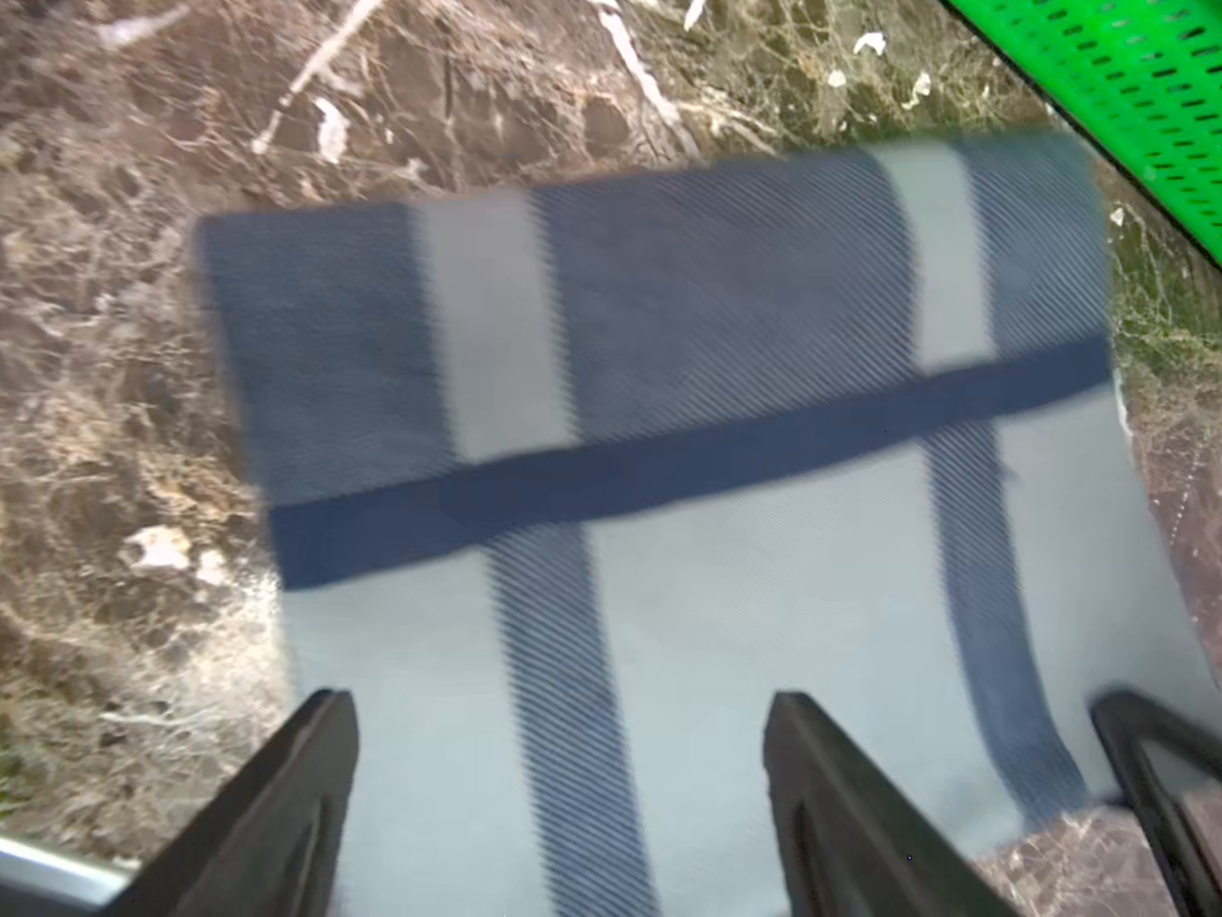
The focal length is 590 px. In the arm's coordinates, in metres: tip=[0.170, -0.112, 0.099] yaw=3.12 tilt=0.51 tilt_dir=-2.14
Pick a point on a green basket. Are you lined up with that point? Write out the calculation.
Green basket: at (1202, 3)
Going straight down, the gripper lands at: (482, 554)
Offset right in the picture ≈ 0.186 m
Offset up in the picture ≈ 0.144 m
Picture right, in the arm's axes = (cos(yaw), sin(yaw)) = (cos(3.12), sin(3.12)) = (-1.000, 0.022)
Picture up, in the arm's axes = (-sin(yaw), cos(yaw)) = (-0.022, -1.000)
Move = offset right × picture right + offset up × picture up = 0.186 × (-1.000, 0.022) + 0.144 × (-0.022, -1.000) = (-0.189, -0.140) m
New position = tip + move = (0.170, -0.112) + (-0.189, -0.140) = (-0.019, -0.252) m
Length of the move = √((-0.189)² + (-0.140)²) = 0.235 m
Lined up (within 0.02 m)? 0.235 ≥ 0.02, so no
